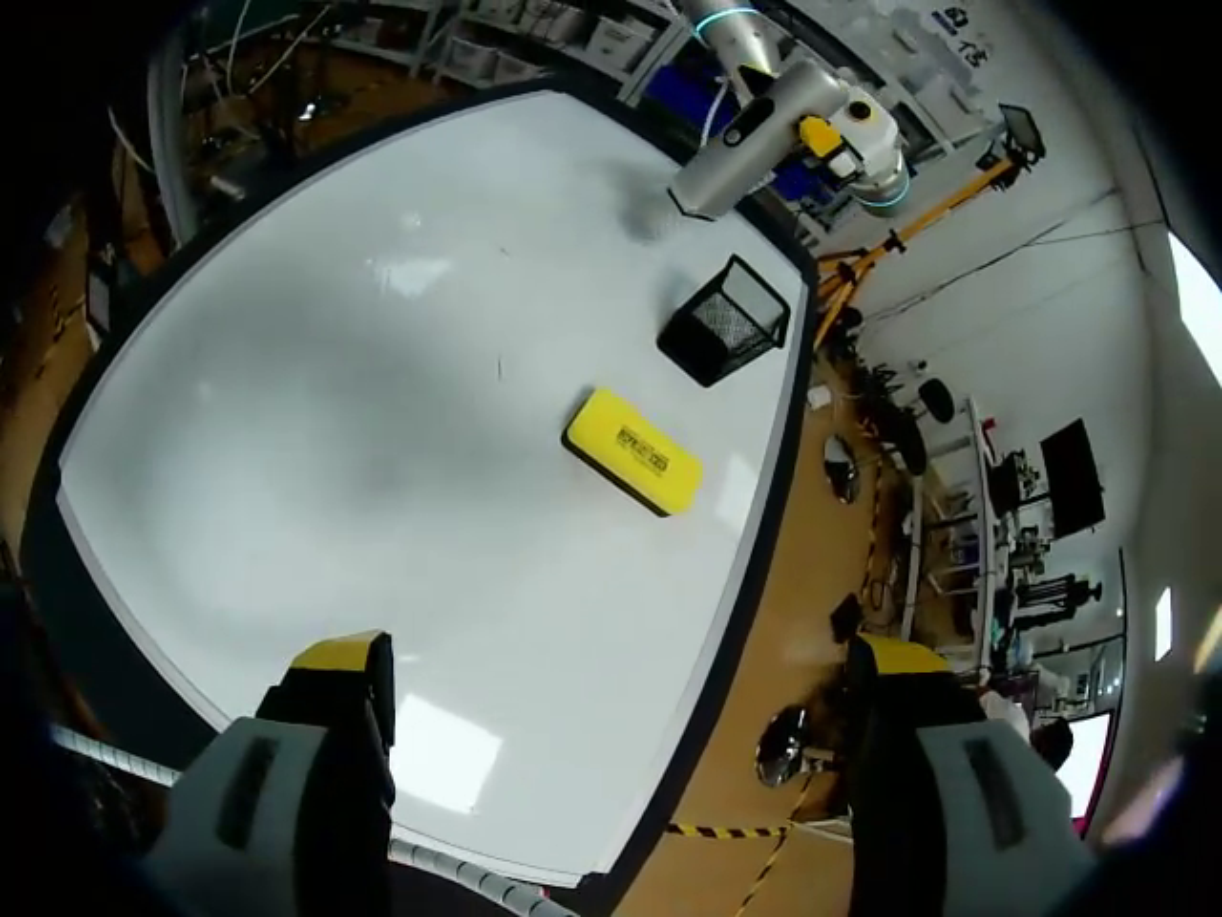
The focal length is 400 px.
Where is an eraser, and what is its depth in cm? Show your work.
Pixel: (631, 449)
Edge pixels: (576, 409), (694, 497)
Size in pixels = √((694 - 576)² + (497 - 409)²) = 147 px
True size ≈ 11.3 cm
Depth = focal length · true size / size in pixels = 400 · 11.3 / 147 = 30.7 cm
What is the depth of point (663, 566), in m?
0.313
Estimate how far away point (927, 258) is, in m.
1.648
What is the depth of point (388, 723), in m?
0.067
